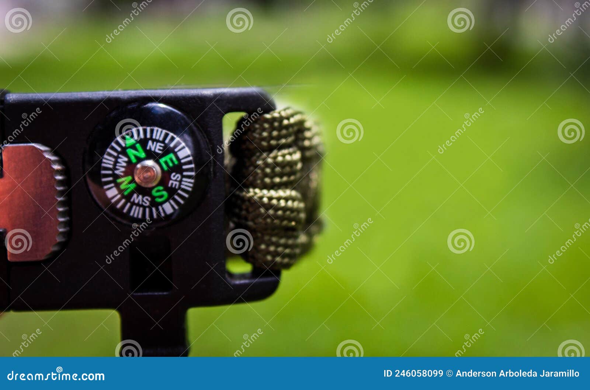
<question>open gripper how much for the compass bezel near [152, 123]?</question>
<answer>1.5 cm.</answer>
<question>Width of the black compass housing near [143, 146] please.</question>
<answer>1.6 cm.</answer>
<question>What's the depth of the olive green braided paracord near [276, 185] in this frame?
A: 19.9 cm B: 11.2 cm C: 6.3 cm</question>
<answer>B: 11.2 cm</answer>
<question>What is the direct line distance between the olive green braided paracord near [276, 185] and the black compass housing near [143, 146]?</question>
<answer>1.8 cm.</answer>
